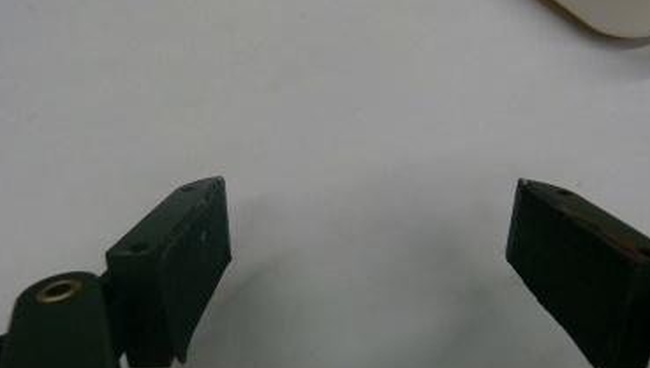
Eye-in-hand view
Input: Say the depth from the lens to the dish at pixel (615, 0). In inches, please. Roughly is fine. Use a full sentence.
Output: The dish at pixel (615, 0) is at a depth of 7 in.
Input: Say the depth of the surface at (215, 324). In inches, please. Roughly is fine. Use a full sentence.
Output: The surface at (215, 324) is at a depth of 5 in.
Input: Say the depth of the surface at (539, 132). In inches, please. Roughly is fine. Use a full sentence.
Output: The surface at (539, 132) is at a depth of 7 in.
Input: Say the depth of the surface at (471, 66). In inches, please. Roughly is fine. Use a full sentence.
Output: The surface at (471, 66) is at a depth of 8 in.
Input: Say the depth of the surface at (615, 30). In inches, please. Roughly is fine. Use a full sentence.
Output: The surface at (615, 30) is at a depth of 8 in.
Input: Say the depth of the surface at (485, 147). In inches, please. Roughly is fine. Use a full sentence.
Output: The surface at (485, 147) is at a depth of 7 in.
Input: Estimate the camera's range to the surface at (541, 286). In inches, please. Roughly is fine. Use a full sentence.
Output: The range from the camera to the surface at (541, 286) is 3 in.
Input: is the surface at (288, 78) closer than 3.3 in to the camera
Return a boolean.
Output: False
